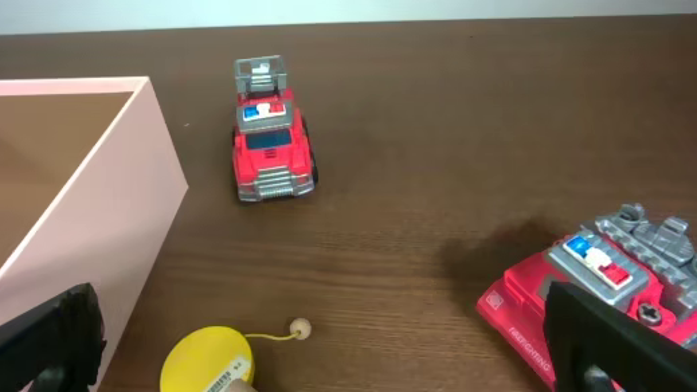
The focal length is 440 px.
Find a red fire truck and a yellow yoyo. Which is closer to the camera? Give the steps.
Red fire truck: pixel (271, 149), depth ≈ 31.7 cm
Yellow yoyo: pixel (208, 363), depth ≈ 23.3 cm
Comparison: 23.3 < 31.7
Closer to the camera: yellow yoyo
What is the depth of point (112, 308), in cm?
25.2
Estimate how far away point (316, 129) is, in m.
0.41
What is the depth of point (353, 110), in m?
0.43
